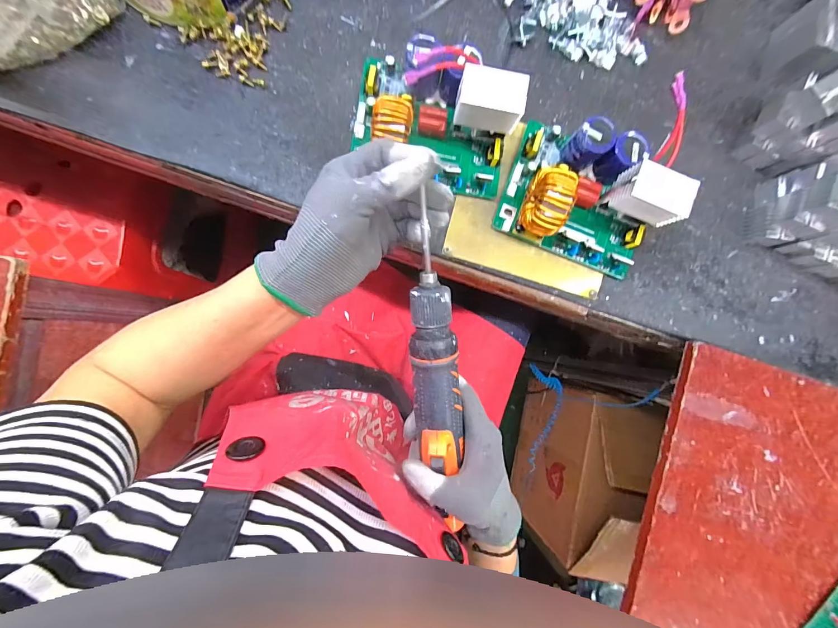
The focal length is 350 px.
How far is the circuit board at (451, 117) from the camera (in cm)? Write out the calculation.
Opposite edges: (363, 67), (521, 118)
True size ≈ 15.2 cm
Size in pixels = √((521 − 363)² + (118 − 67)²) = 166 px
Distance = focal length × true size / size in pixels = 350 × 15.2 / 166 = 32.0 cm
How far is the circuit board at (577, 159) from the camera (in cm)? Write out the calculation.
Opposite edges: (492, 226), (683, 72)
True size ≈ 23.4 cm
Size in pixels = √((683 − 492)² + (226 − 72)²) = 245 px
Distance = focal length × true size / size in pixels = 350 × 23.4 / 245 = 33.4 cm
